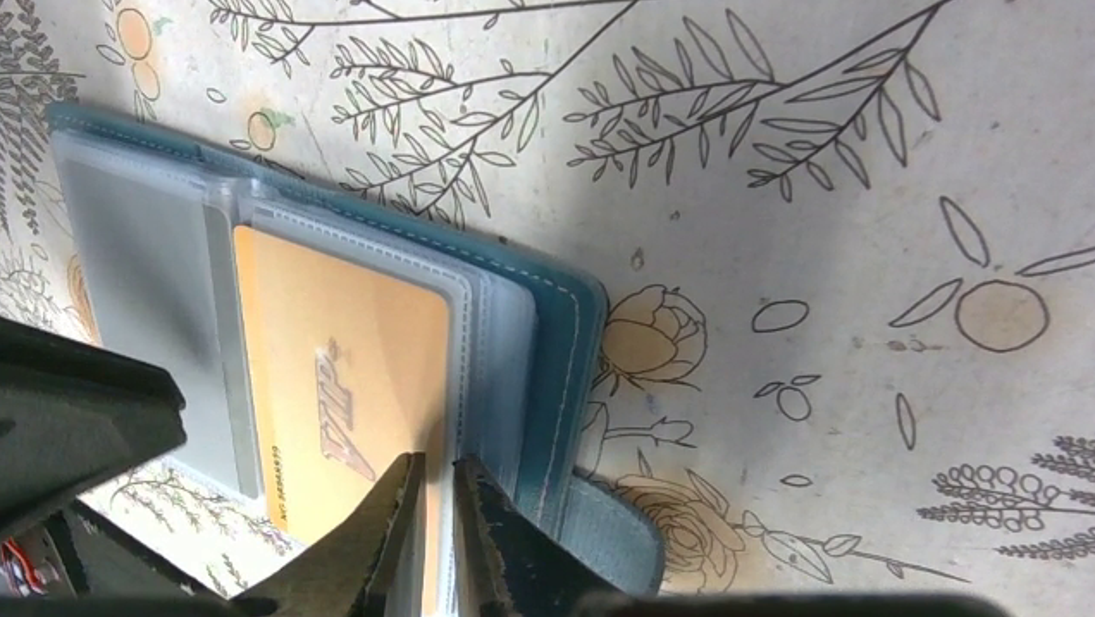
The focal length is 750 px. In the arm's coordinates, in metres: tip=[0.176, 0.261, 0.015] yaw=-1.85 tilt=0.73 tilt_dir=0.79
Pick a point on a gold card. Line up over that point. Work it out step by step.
Gold card: pixel (346, 326)
Where the gripper would land: (443, 465)
Error right in the picture: about -0.023 m
Error up in the picture: about 0.025 m
Picture right, in the arm's axes = (cos(yaw), sin(yaw)) = (cos(-1.85), sin(-1.85)) = (-0.276, -0.961)
Picture up, in the arm's axes = (-sin(yaw), cos(yaw)) = (0.961, -0.276)
Move = error right * picture right + error up * picture up = -0.023 * (-0.276, -0.961) + 0.025 * (0.961, -0.276) = (0.030, 0.015) m
Target = tip + move = (0.176, 0.261) + (0.030, 0.015) = (0.206, 0.276) m
Distance to move = sqrt(0.030^2 + 0.015^2) = 0.034 m
Lined up to begin with (within 0.02 m)? 0.034 >= 0.02, so no
